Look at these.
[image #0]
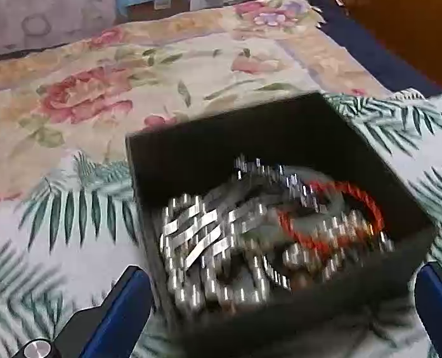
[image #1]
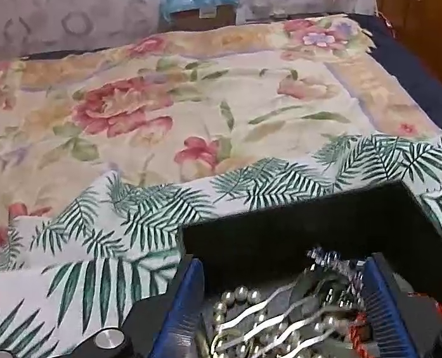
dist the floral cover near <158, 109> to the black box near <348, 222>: 78.6 cm.
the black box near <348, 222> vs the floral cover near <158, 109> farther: The floral cover.
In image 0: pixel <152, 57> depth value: 108.3 cm.
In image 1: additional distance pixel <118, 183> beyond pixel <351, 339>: 48.4 cm.
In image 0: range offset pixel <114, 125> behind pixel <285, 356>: 66.8 cm.
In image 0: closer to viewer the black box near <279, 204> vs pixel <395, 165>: The black box near <279, 204>.
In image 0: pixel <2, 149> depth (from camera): 82.8 cm.
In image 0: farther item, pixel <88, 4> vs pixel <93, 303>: Pixel <88, 4>.
